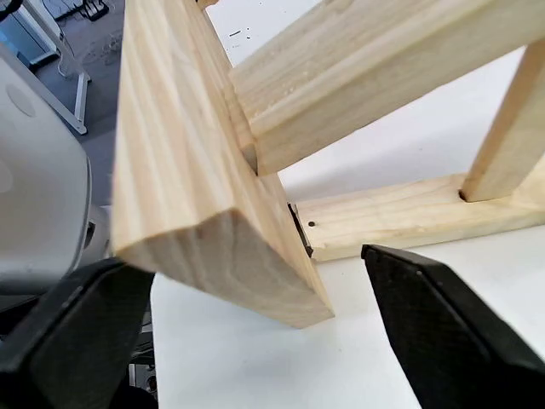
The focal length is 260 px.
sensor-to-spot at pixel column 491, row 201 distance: 156 millimetres
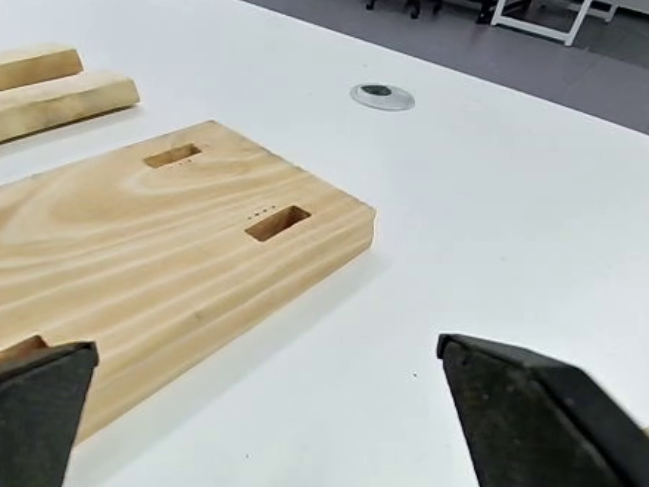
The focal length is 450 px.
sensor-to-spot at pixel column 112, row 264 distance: 184 millimetres
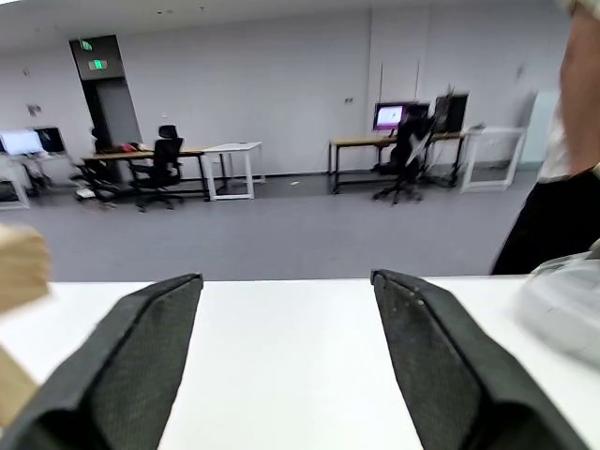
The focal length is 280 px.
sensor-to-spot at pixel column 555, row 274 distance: 376 millimetres
